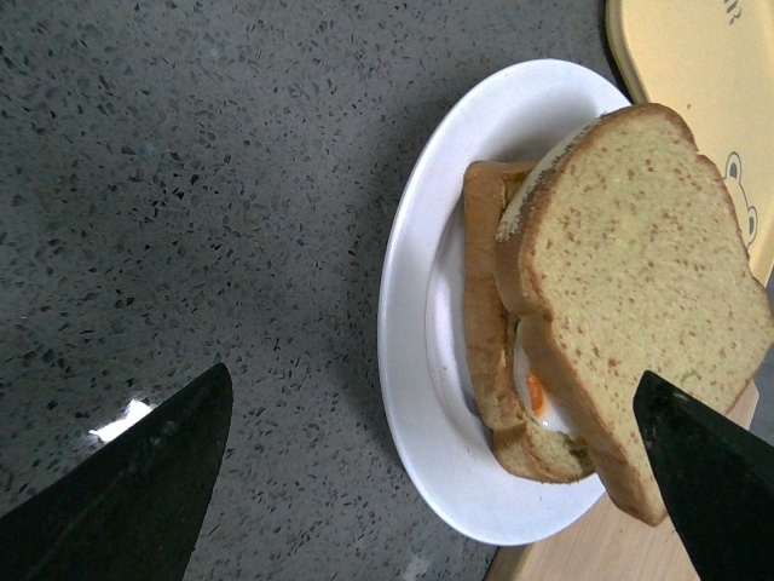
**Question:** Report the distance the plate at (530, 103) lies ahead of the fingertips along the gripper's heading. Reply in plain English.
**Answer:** Still 11.0 cm.

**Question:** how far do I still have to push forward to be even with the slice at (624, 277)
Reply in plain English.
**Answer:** Estimated 6.5 cm.

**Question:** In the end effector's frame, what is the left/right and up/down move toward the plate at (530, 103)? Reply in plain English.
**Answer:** It needs 4.3 cm right and 4.0 cm up.

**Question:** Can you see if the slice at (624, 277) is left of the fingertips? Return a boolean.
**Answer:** false

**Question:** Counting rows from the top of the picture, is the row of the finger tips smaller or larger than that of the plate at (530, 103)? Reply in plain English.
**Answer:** The row number is larger for the finger tips.

